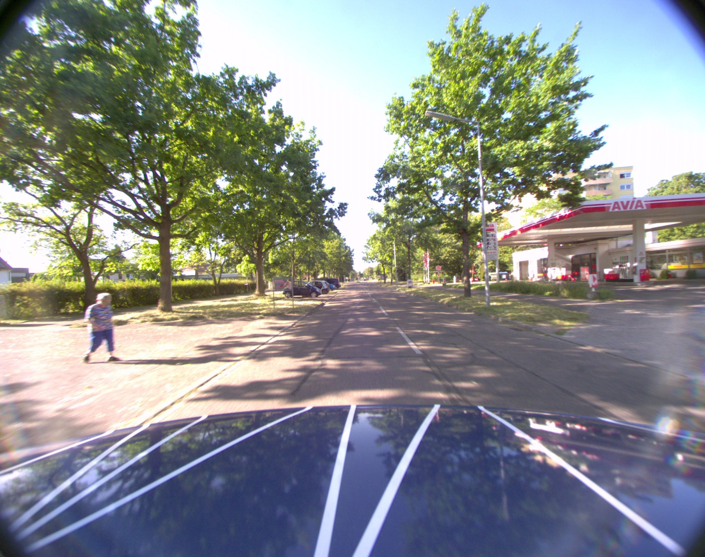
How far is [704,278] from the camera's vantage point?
1840cm

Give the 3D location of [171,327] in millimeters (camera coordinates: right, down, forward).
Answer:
(-7195, 1832, 9774)

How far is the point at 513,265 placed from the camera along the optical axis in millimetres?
42020

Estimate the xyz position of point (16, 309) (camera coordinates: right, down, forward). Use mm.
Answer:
(-16804, 1428, 12347)

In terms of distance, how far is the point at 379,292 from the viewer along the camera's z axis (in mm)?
26304

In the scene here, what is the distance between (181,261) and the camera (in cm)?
2232

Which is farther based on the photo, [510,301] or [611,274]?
[611,274]

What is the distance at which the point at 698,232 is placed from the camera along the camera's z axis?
77.9 feet

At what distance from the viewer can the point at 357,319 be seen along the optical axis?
10002 mm

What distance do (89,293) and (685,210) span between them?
37.4m

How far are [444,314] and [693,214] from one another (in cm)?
2089

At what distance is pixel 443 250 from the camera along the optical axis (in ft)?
151

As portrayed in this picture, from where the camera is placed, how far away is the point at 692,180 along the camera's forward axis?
121 feet

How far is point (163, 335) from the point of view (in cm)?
845

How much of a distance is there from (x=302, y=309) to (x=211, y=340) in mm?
5833

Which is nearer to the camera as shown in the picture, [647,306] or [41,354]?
[41,354]

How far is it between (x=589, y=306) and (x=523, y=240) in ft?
61.2

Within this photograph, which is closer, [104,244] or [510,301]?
[510,301]

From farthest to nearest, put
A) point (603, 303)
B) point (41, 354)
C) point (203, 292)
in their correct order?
point (203, 292)
point (603, 303)
point (41, 354)

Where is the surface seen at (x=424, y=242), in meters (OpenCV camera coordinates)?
(7.49, -4.10, 26.14)

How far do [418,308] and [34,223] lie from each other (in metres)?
22.8

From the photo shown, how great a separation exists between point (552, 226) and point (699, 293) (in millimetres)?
9085

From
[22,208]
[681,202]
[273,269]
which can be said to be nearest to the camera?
[22,208]
